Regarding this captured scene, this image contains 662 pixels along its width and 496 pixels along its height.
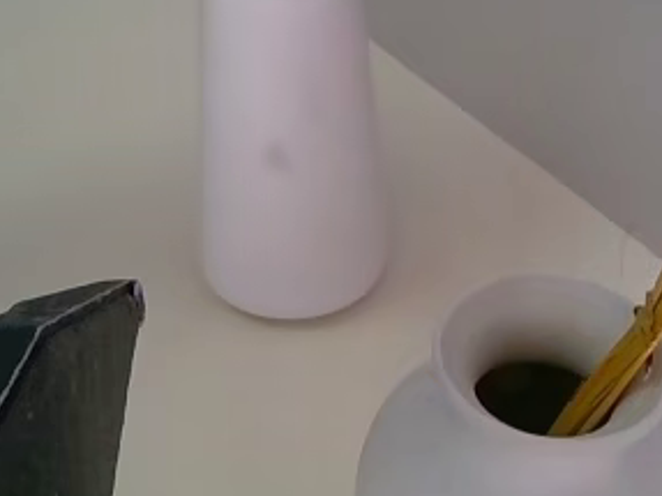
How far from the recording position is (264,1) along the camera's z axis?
29.0 cm

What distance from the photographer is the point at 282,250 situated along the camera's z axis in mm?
346

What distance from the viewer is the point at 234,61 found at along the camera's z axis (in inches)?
12.04

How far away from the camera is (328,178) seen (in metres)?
0.34

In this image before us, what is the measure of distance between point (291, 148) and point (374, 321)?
9.1cm

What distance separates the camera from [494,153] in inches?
18.67

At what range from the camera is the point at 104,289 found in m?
0.10

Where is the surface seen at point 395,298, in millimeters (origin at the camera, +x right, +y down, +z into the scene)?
(27, 21, 388)

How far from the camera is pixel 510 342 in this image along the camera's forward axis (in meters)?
0.20

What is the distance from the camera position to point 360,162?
34.7 cm

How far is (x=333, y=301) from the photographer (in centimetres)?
36.8

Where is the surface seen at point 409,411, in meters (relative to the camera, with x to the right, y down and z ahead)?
(0.017, 0.036, 0.200)

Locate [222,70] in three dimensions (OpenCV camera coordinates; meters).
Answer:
(-0.037, -0.061, 0.310)
